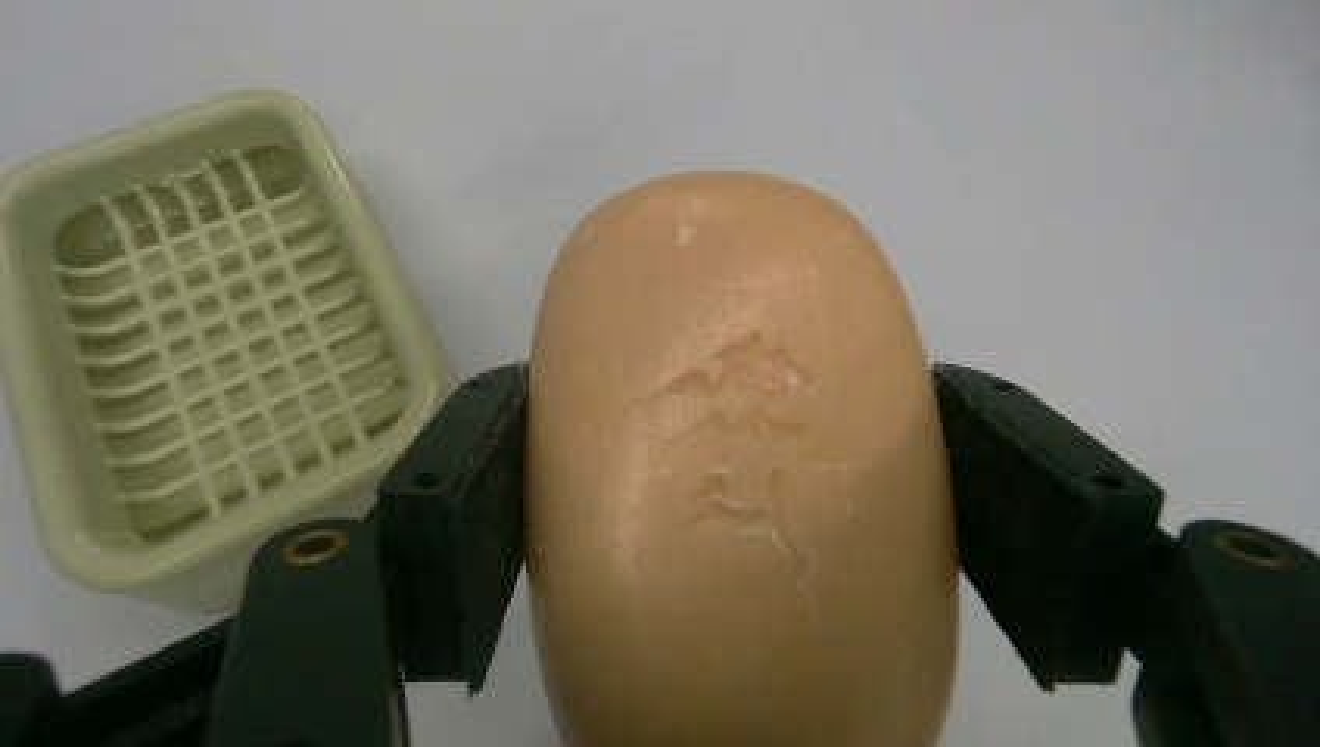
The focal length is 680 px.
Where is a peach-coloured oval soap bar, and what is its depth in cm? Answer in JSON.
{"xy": [745, 555], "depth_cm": 7.5}
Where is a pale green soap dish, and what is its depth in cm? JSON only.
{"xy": [225, 371], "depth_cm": 16.8}
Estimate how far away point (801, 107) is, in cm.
23.4
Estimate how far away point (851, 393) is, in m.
0.081
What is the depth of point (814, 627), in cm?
7.4
